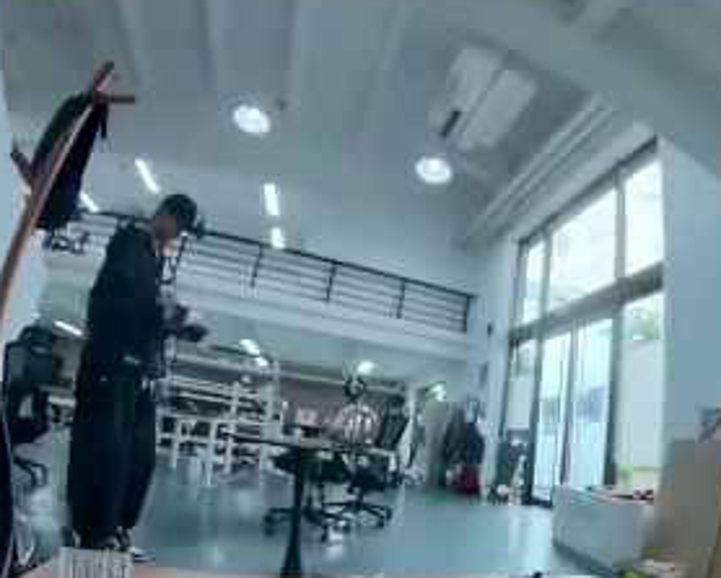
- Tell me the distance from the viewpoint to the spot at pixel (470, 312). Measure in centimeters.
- It's about 638.2 cm away.
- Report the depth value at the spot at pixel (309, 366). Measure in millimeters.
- 6328 mm.
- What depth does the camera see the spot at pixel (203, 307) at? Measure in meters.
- Around 6.038 m.
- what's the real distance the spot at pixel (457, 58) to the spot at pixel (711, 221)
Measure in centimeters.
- I get 327.2 cm.
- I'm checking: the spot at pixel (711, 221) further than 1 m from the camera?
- Yes.
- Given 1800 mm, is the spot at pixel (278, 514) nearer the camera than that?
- No.
